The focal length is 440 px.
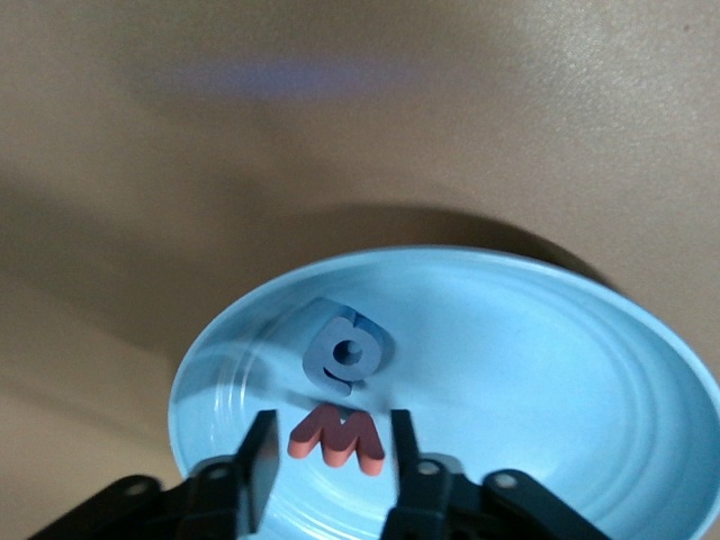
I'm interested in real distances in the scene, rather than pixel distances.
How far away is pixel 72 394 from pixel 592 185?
22.7cm

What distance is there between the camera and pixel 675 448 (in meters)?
0.15

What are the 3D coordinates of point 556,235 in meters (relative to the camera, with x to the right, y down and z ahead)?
(0.059, -0.011, 0.133)

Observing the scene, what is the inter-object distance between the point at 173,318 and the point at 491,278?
0.389 ft

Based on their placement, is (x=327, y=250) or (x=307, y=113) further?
(x=327, y=250)

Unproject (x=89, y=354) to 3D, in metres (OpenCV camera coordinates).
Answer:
(-0.116, 0.035, 0.184)

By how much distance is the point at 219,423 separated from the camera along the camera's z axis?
0.17 metres

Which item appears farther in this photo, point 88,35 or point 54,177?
point 54,177

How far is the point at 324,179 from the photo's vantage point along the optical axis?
0.13 metres

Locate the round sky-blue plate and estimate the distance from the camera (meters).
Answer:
[584, 372], 0.151 meters

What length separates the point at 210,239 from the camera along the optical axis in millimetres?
148

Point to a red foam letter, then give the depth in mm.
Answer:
(335, 435), 163 mm

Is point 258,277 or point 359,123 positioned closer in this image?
point 359,123

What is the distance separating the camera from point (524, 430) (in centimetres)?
16.9

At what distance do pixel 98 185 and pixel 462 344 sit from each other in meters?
0.13

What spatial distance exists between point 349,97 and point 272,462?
0.398ft

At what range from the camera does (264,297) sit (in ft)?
0.43

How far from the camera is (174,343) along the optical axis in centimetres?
17.4

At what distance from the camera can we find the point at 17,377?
0.20m
